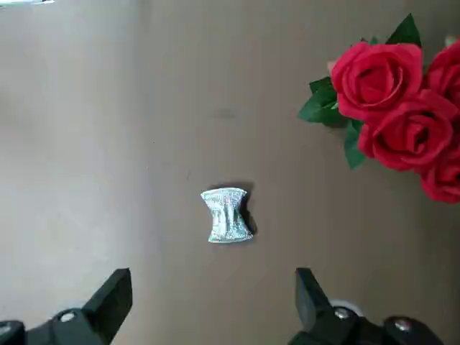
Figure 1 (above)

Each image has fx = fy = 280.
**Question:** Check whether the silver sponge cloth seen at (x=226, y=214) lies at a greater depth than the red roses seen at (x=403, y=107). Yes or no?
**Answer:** Yes

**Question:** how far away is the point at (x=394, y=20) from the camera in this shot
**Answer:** 541 mm

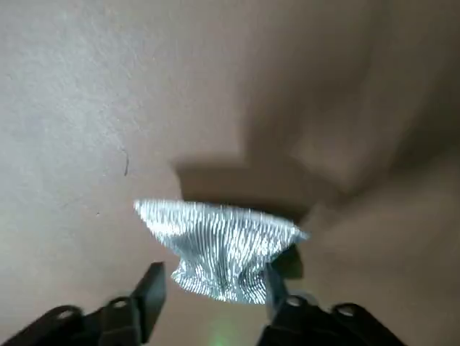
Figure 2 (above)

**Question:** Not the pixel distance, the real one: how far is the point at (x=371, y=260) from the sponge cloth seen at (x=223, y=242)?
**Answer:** 113 mm

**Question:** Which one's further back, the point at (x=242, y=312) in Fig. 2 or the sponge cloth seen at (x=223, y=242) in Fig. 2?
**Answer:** The point at (x=242, y=312) in Fig. 2

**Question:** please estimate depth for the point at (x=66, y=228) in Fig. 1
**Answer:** 613 mm

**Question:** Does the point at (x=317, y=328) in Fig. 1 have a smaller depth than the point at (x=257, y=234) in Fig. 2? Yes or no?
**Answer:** Yes

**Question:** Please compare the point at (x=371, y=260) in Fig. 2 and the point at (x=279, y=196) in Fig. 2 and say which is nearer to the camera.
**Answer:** The point at (x=279, y=196) in Fig. 2

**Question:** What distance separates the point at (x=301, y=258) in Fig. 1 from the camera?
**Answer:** 604 mm

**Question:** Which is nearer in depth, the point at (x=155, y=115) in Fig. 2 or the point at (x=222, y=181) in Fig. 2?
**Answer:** The point at (x=155, y=115) in Fig. 2

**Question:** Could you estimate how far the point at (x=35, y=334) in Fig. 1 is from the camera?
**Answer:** 96 mm

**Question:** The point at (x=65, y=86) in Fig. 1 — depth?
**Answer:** 576 mm

